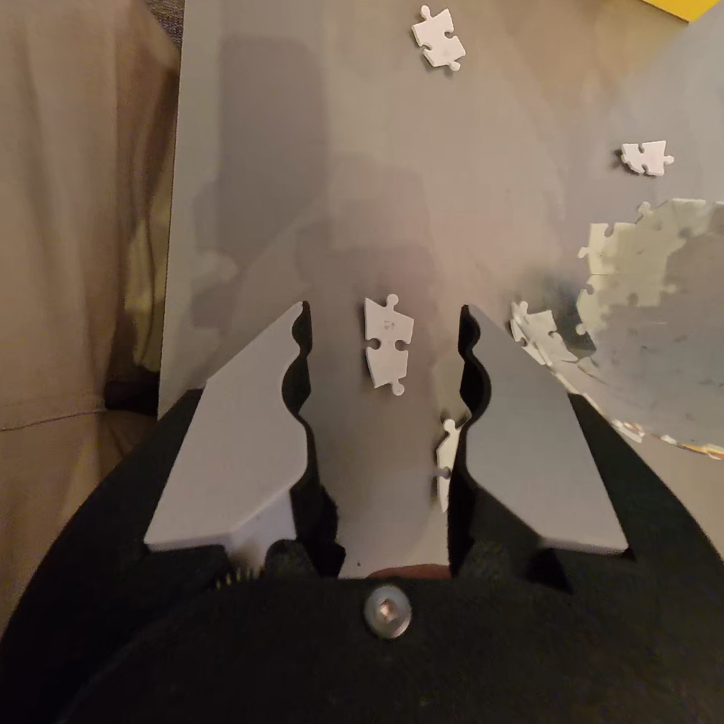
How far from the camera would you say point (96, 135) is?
17.5 cm

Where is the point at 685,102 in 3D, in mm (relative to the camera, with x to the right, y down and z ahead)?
(236, -190, 259)

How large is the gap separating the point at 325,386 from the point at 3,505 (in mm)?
116

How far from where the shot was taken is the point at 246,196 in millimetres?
173

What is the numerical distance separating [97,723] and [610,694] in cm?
5.5

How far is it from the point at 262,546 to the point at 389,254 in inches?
5.78

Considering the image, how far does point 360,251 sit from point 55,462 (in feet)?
0.487

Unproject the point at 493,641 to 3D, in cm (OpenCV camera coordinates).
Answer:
(1.6, 3.4, 4.8)

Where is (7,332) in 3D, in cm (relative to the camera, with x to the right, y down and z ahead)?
(-12.8, -1.2, 15.1)

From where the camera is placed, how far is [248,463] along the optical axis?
76 mm

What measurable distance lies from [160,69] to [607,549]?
27.5 centimetres

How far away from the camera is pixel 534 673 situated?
0.148 ft

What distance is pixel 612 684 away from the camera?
1.73 inches

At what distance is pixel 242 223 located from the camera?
17.1 cm

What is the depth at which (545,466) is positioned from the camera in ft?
0.239

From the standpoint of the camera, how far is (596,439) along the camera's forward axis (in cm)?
7.8

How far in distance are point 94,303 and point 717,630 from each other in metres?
0.212

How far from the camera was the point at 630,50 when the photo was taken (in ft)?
0.827
